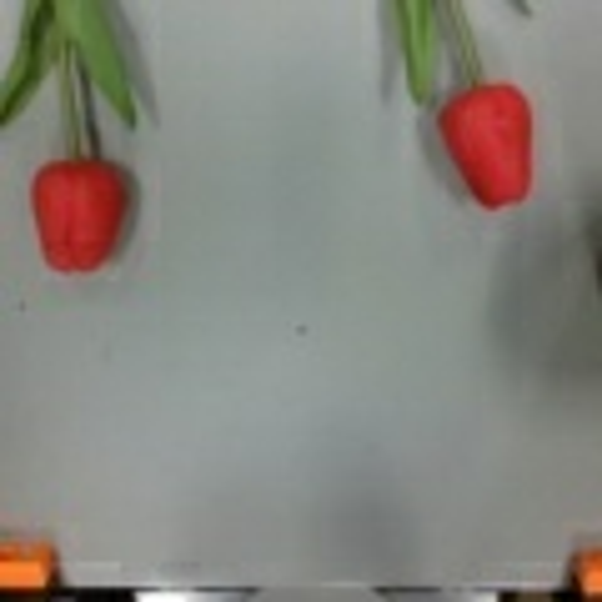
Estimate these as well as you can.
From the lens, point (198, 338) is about 34.1 cm away.
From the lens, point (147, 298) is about 33.4 cm away.
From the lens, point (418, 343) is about 34.2 cm away.
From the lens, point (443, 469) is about 36.8 cm away.
